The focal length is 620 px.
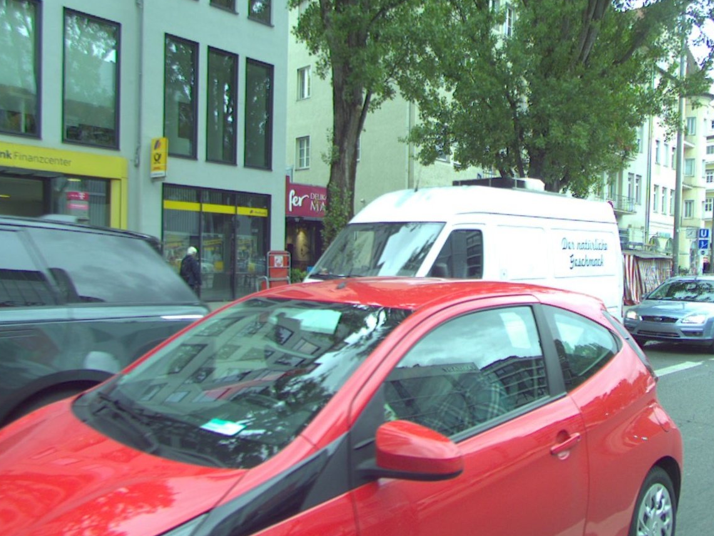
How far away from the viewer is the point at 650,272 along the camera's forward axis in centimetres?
2526

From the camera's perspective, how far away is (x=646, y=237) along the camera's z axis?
1979 inches

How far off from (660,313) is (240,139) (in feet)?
44.5

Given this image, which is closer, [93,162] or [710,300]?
[710,300]

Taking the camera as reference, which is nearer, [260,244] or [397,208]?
[397,208]

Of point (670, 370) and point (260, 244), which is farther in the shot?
point (260, 244)

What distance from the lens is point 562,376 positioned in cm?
908

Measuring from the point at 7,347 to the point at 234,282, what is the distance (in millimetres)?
17202

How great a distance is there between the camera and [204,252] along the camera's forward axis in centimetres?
1990

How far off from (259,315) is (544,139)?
14725 millimetres

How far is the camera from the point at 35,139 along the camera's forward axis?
1608 cm

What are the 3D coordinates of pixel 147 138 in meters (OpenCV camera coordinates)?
(-6.11, -3.64, 18.03)

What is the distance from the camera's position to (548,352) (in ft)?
25.7

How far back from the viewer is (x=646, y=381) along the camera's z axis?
28.2ft

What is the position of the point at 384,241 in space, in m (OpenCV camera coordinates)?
(0.36, -0.34, 8.15)

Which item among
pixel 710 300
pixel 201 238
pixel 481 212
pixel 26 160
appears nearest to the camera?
pixel 481 212

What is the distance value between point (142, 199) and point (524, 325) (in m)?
13.5

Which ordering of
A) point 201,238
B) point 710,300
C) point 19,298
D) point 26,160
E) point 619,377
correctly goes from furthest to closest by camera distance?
point 201,238
point 26,160
point 710,300
point 619,377
point 19,298

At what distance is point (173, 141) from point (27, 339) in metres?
18.2

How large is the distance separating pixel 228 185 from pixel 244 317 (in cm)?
1765

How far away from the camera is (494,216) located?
7.09m

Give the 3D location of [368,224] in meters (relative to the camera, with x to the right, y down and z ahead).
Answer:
(0.14, -0.51, 7.55)

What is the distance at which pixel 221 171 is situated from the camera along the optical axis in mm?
19814
